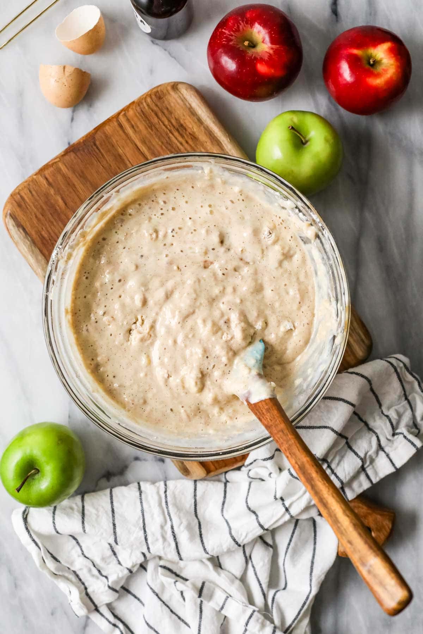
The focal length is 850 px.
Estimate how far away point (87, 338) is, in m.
0.712
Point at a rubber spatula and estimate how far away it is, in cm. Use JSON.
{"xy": [319, 484], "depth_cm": 60.7}
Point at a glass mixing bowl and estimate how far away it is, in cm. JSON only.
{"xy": [68, 345], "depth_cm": 71.7}
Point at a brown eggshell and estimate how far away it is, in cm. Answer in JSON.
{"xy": [63, 84], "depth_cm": 75.2}
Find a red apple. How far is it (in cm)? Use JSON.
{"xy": [254, 53], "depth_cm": 72.1}
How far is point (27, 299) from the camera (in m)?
0.784
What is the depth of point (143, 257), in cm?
69.9
